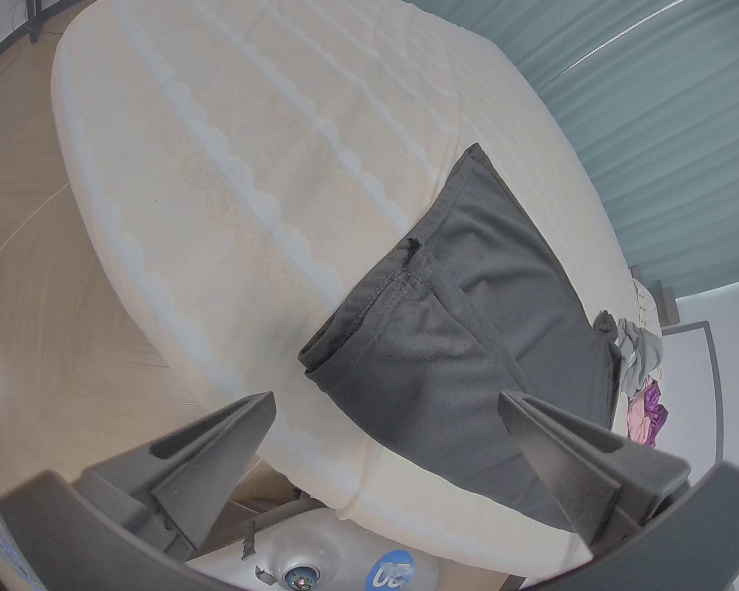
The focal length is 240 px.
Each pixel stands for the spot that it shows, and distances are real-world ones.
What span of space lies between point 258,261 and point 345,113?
0.480 feet

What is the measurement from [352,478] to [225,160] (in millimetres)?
207

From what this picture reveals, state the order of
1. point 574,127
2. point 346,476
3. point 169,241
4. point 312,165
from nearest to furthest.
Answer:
point 169,241 < point 346,476 < point 312,165 < point 574,127

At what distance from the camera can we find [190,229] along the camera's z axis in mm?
114

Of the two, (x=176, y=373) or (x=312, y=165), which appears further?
(x=312, y=165)

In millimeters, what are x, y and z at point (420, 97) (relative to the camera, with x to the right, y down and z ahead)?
(58, -236, 233)

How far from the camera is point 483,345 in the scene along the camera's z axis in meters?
0.182

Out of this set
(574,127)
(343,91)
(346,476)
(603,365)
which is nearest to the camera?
(346,476)

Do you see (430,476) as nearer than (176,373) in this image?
No

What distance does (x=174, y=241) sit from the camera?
0.110 meters

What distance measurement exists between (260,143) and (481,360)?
0.736 ft

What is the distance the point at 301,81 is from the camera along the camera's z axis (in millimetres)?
160

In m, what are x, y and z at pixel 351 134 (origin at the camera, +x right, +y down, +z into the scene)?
(-0.016, -0.128, 0.173)

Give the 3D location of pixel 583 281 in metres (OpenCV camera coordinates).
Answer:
(0.414, -0.021, 0.372)

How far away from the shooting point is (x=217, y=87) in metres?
0.125

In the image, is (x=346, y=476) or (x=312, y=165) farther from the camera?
(x=312, y=165)

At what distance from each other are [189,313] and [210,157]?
92 mm

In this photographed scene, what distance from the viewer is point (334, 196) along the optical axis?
157mm

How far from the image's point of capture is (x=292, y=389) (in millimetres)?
125

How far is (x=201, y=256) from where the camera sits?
115mm

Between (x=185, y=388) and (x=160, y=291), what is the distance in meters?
0.051

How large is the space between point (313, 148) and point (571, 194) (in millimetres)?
664

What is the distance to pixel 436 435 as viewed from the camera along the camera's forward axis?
0.487 feet
